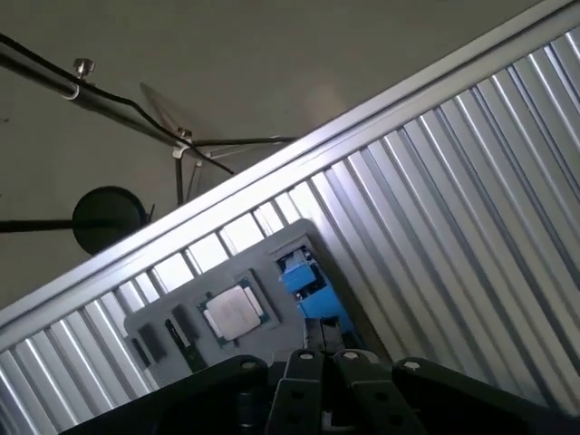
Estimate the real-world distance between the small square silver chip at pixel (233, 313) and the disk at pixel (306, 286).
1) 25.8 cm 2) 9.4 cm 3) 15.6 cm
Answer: 3)
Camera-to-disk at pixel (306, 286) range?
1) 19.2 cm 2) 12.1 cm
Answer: 1)
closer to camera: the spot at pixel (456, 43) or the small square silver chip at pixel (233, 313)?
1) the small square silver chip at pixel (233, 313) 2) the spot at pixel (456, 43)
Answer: 1)
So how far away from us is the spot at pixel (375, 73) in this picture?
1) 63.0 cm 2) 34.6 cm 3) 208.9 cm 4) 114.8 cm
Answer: 4)
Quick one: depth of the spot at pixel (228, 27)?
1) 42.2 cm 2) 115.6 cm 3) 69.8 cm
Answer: 2)
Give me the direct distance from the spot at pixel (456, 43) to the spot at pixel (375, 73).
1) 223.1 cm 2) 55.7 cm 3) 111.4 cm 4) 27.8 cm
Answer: 4)
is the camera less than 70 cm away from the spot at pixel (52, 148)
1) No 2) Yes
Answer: 1)
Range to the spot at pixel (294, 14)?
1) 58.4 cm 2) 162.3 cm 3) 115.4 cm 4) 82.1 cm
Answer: 3)
